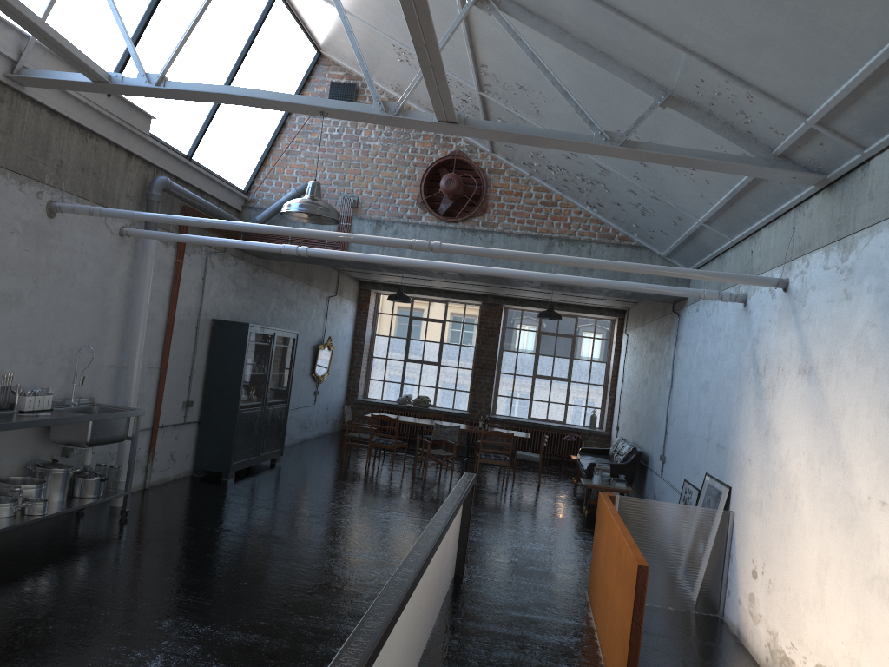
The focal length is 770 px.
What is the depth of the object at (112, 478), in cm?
824.8
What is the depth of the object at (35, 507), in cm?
693.2
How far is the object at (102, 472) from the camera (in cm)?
826.6
